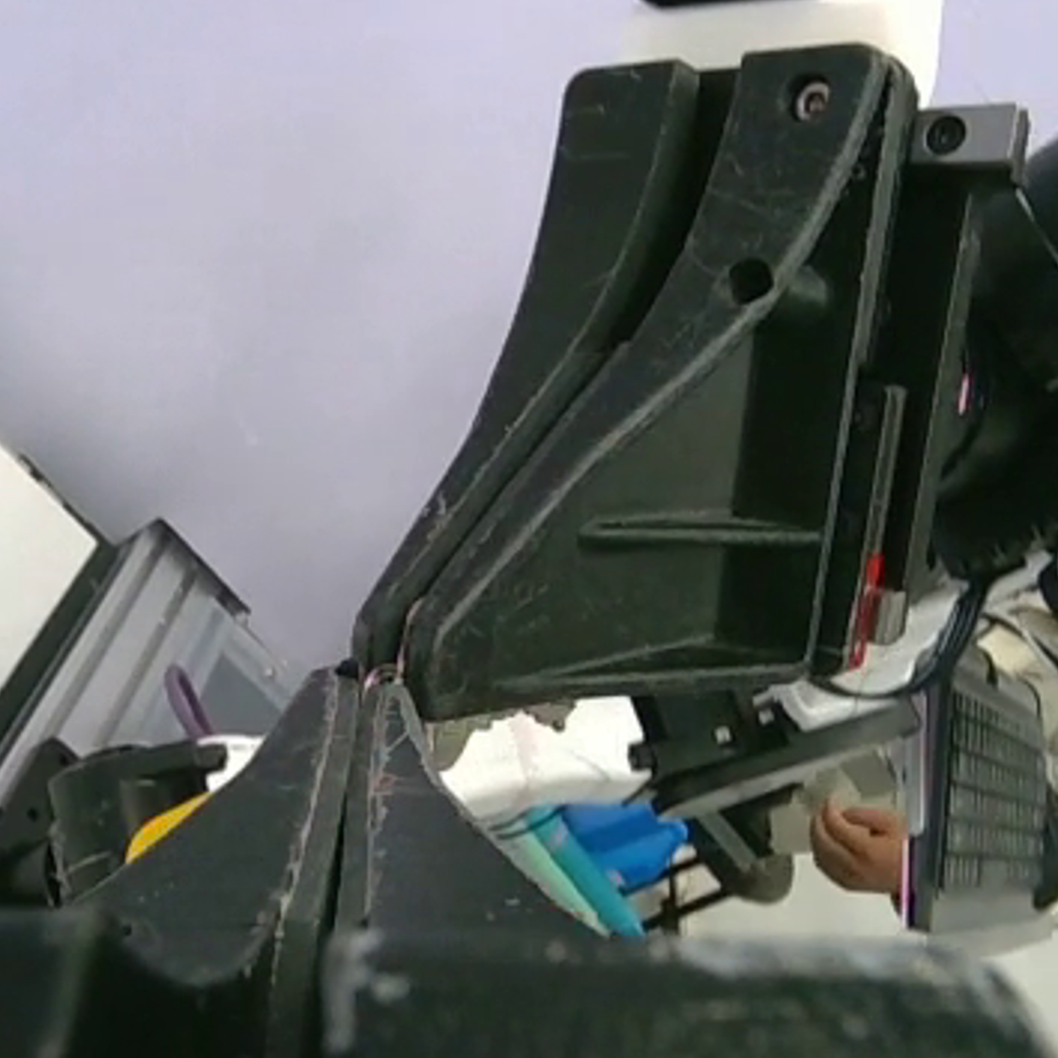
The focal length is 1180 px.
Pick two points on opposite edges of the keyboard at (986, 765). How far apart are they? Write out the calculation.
Actual size ≈ 16.5 cm
Opposite edges: (969, 928), (997, 672)
Apparent size = √((997 - 969)² + (928 - 672)²) = 258 px
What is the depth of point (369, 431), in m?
0.74
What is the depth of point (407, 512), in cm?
77.2
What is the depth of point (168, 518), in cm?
79.6
